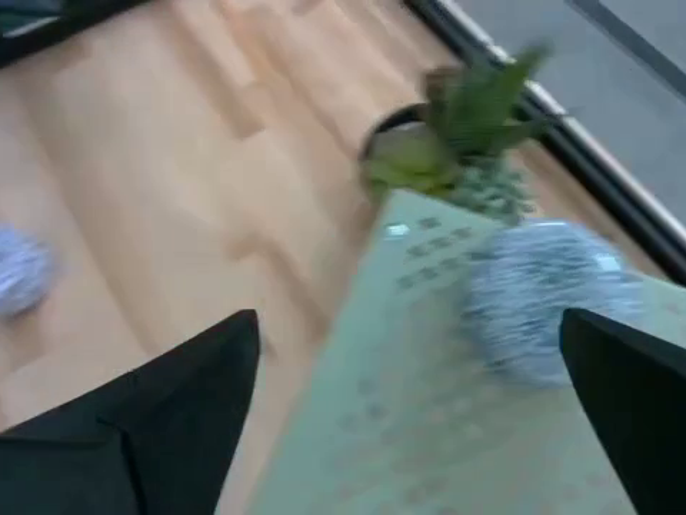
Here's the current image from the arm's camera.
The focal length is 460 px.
Range to the plant near x=459, y=136 in millimeters?
284 mm
camera to the blue-white round holder near x=538, y=318 distance pls
Use millimeters.
187 mm
how far away is the point at x=109, y=128 from the camera in this shot
Use millimeters.
420 mm
Please determine how far apart the plant near x=459, y=136 and the blue-white round holder near x=538, y=318 are. Use millimeters.
139 mm
For the point at x=623, y=206 and the point at x=167, y=388, which is farther from the camera?
The point at x=623, y=206
How much distance separates the camera from the point at x=193, y=268 in millimeters?
366 mm
Any idea how far the point at x=252, y=298 is from the point at x=112, y=409 in millimeters?
292 mm
